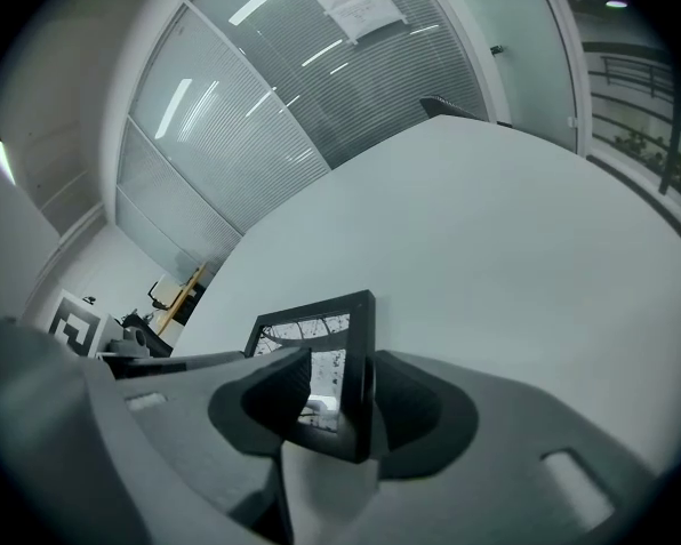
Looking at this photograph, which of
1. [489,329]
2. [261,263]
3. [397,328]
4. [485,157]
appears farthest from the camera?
[261,263]

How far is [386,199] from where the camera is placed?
9.49 inches

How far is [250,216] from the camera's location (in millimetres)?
1247

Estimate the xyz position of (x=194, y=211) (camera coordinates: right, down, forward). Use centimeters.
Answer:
(-130.7, -53.4, 121.7)

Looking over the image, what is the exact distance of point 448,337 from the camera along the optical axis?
0.098 meters

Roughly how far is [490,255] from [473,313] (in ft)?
0.166

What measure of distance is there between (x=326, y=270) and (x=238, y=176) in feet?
4.080

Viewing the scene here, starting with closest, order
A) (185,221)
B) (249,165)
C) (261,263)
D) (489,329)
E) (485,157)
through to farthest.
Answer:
(489,329) < (485,157) < (261,263) < (249,165) < (185,221)

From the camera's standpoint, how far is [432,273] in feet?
0.434

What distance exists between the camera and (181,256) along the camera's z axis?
1.676 m

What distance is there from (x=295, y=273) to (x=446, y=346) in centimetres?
21.7

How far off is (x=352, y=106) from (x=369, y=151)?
560 millimetres

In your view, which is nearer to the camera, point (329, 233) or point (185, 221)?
point (329, 233)

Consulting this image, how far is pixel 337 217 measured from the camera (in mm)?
294

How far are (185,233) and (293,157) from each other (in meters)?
1.443

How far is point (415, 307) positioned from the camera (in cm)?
12.4

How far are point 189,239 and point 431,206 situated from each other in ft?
7.067

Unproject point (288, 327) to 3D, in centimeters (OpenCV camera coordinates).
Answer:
(-4.7, 5.1, 15.1)

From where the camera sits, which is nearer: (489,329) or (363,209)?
(489,329)

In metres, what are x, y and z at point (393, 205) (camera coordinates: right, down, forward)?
(0.073, -0.092, 0.222)

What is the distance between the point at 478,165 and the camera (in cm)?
17.0

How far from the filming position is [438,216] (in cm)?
16.4

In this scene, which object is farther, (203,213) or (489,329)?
(203,213)
